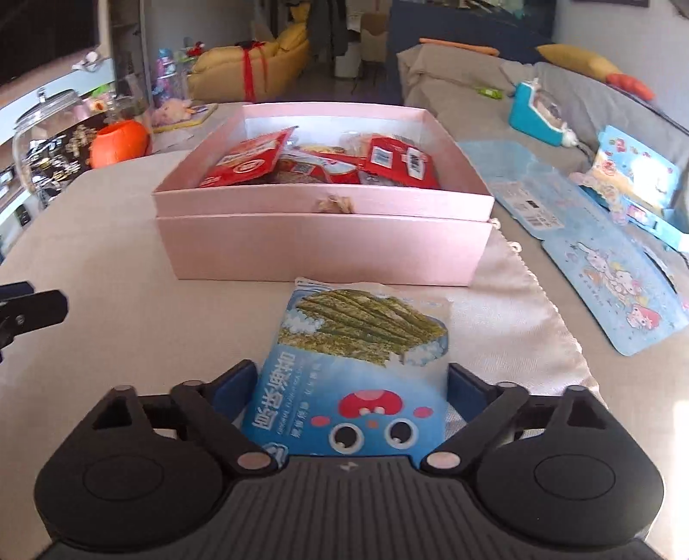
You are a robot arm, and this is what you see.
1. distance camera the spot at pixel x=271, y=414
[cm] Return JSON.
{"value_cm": 10.9}
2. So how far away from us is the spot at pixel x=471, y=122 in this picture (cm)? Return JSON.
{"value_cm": 78.9}
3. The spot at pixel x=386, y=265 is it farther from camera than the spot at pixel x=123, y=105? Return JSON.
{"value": false}
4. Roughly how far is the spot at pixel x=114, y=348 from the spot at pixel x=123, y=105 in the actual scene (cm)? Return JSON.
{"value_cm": 74.4}
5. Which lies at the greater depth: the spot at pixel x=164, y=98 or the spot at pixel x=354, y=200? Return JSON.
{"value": "spot at pixel x=164, y=98"}
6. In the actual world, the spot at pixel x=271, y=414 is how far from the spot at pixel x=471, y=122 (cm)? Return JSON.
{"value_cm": 94.3}
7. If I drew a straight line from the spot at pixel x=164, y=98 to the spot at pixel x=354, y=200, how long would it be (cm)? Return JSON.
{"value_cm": 324.9}
